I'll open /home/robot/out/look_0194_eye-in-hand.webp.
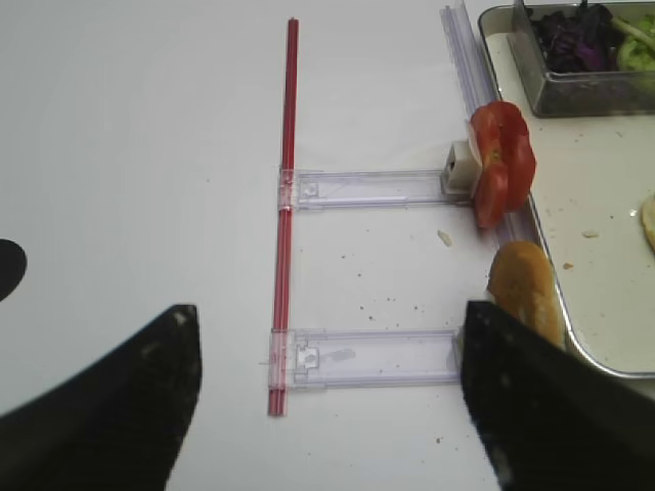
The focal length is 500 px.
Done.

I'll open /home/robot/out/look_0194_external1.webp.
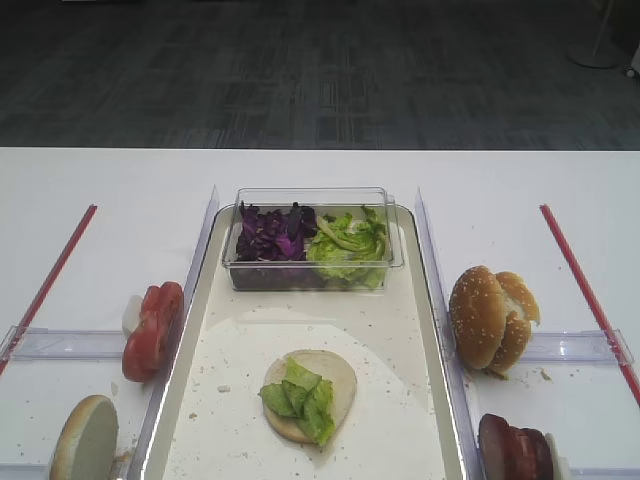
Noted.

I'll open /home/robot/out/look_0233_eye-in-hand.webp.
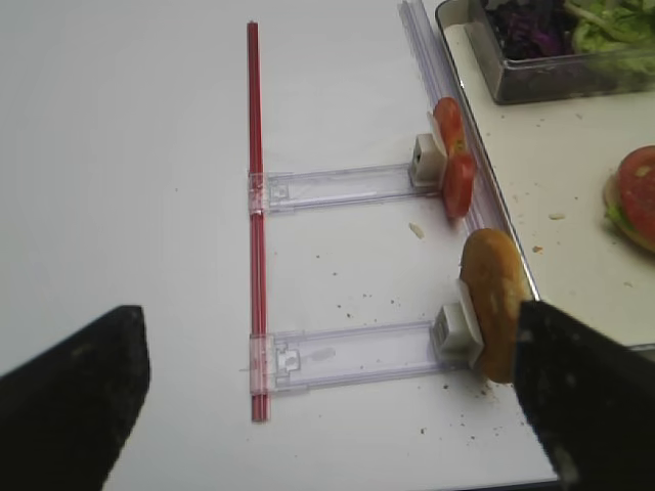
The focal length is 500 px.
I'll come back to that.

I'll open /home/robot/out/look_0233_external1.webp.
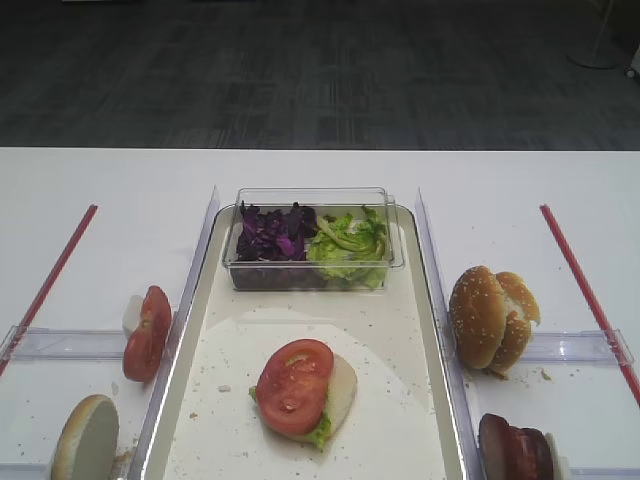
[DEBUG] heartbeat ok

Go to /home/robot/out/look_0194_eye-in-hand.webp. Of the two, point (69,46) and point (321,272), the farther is point (69,46).
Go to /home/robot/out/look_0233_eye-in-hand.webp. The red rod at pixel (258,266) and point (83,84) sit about 274 millimeters from each other.
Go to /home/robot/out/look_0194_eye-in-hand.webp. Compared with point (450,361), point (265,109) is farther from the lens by 133 millimeters.
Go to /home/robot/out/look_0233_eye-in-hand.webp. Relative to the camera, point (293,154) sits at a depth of 432 millimeters.
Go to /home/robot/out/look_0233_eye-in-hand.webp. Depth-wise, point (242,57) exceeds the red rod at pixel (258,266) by 131 millimeters.
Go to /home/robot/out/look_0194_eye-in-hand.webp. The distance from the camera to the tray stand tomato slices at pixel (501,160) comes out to 353 millimeters.
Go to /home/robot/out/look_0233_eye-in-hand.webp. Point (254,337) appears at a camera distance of 343 millimeters.
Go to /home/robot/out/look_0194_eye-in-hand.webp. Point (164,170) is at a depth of 427 millimeters.
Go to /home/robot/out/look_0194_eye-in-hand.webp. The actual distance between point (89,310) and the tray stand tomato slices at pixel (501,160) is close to 310 millimeters.
